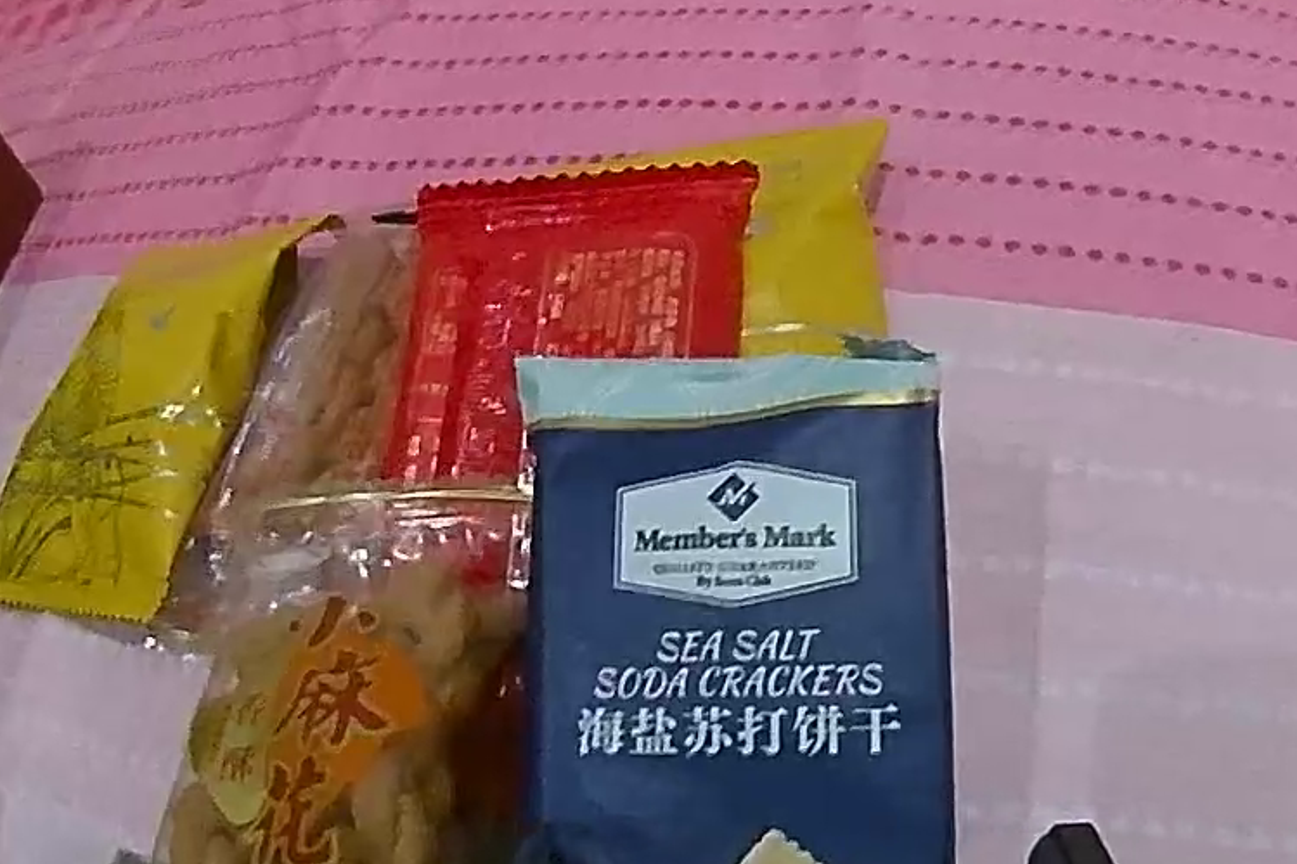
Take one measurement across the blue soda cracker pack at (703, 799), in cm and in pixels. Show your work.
True size ≈ 5.0 cm
Edges: (530, 803), (950, 795)
Size in pixels = √((950 - 530)² + (803 - 795)²) = 420 px
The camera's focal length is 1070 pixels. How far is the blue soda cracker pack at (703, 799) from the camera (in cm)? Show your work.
Depth = focal length · true size / size in pixels = 1070 · 5.0 / 420 = 12.7 cm
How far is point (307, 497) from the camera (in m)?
0.16
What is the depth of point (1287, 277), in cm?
18.9
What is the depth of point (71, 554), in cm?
17.9
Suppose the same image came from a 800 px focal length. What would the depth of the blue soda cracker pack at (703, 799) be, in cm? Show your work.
Depth = focal length · true size / size in pixels = 800 · 5.0 / 420 = 9.5 cm
